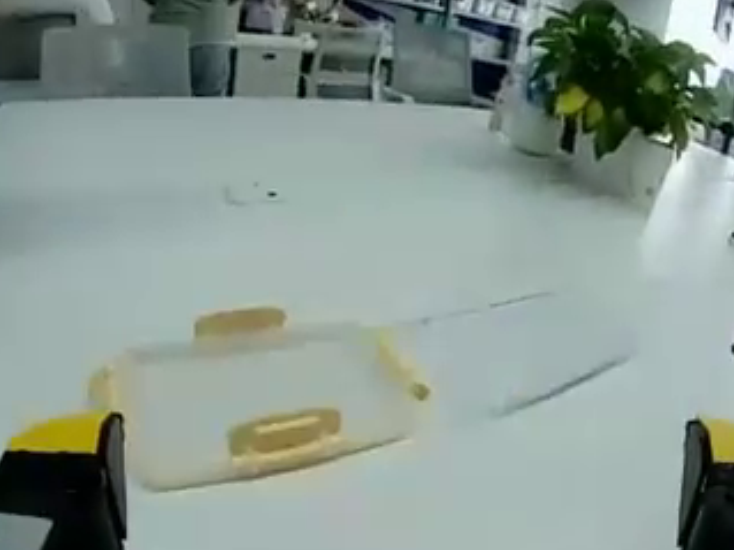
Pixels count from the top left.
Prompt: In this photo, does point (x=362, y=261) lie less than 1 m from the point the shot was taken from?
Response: Yep.

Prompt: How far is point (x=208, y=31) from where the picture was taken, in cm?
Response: ~216.1 cm.

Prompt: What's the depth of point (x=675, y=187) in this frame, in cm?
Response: ~88.9 cm.

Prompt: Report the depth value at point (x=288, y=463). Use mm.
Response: ~243 mm.

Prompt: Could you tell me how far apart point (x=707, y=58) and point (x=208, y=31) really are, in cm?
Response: ~226.7 cm.

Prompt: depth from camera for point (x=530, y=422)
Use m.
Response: ~0.292 m.

